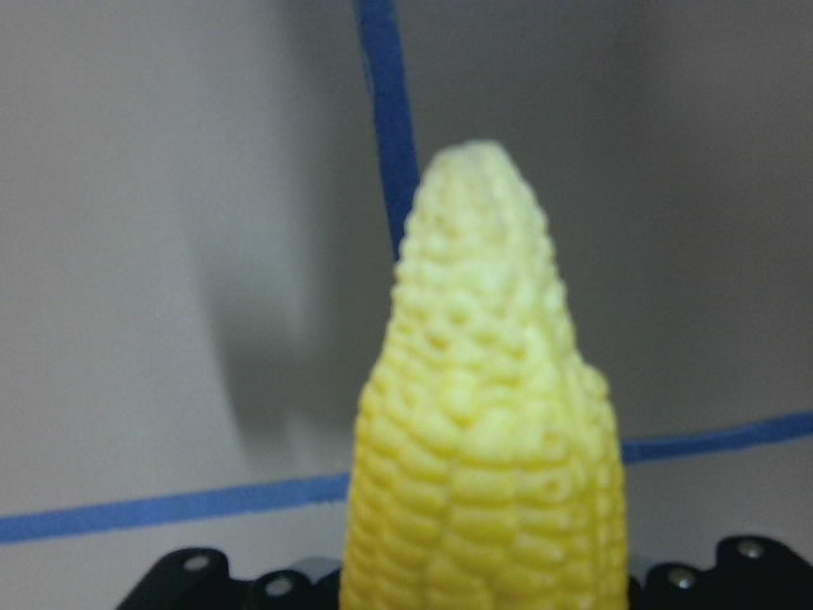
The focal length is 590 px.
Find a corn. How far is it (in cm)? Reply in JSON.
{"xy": [487, 488], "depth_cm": 9.7}
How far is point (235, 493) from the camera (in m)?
0.187
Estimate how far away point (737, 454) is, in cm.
18.2
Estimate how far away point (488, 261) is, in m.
0.102
